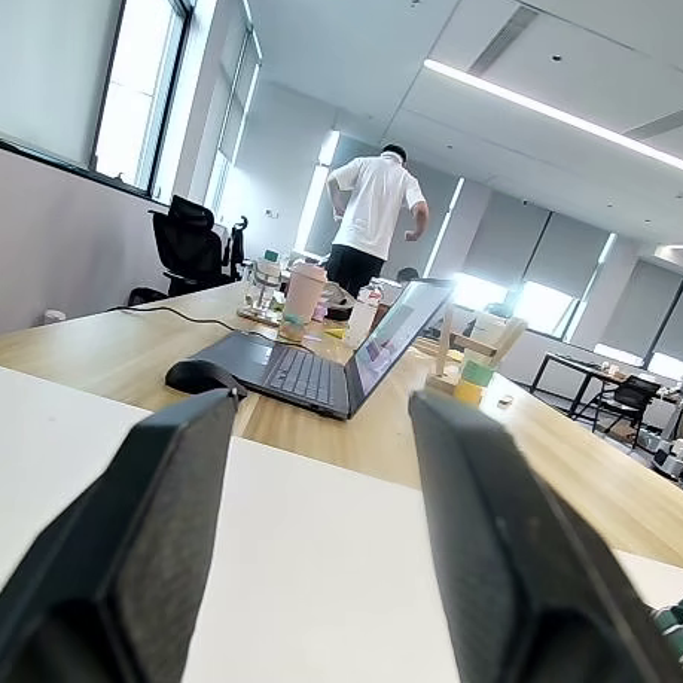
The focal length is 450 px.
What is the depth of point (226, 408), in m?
0.095
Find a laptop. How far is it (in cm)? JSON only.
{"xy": [292, 378], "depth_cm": 63.9}
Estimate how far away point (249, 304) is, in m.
1.075
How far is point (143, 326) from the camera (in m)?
0.660
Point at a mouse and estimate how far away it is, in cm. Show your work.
Pixel: (189, 377)
Edge pixels: (167, 373), (237, 381)
Size in pixels = sqrt((237 - 167)^2 + (381 - 373)^2) = 70 px
Actual size: about 7.6 cm
Distance = focal length * actual size / size in pixels = 450 * 7.6 / 70 = 48.9 cm
